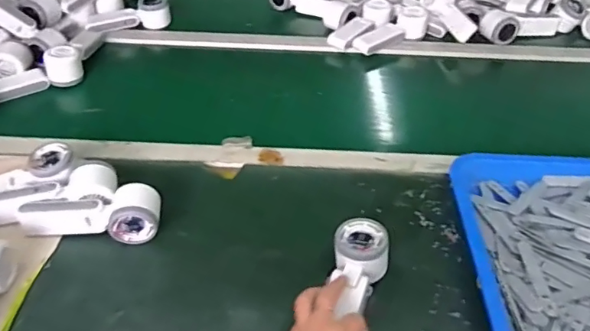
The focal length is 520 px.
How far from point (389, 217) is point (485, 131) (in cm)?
113.6

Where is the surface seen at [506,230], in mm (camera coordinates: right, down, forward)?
(250, 76, 631)

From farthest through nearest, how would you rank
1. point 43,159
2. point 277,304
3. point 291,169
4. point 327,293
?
point 291,169
point 43,159
point 277,304
point 327,293

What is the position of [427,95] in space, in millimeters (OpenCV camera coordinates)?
(413, -220, 1633)

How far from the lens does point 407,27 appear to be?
3.301 ft

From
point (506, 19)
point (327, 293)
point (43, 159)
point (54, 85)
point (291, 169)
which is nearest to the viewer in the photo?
point (327, 293)

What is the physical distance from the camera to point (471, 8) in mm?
1035

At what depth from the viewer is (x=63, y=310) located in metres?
0.545

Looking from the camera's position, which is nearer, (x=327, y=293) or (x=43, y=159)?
(x=327, y=293)

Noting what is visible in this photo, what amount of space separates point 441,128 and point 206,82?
83.0 centimetres

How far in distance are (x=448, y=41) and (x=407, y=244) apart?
1.738ft

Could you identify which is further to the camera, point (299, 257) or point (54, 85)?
point (54, 85)

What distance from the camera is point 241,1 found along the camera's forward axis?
1.261 meters

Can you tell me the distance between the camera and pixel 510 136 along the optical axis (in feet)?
5.481

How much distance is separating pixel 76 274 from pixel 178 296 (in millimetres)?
119

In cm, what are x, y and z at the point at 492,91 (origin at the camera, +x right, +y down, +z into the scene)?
(60.8, -23.1, 161.7)

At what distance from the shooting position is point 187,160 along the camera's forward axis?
0.741 meters

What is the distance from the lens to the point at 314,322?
19.52 inches

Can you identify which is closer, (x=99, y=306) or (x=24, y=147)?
(x=99, y=306)

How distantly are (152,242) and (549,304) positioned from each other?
44.2 centimetres

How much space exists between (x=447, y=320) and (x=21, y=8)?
2.806 ft

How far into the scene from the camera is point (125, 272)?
59.3 centimetres

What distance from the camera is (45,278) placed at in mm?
580
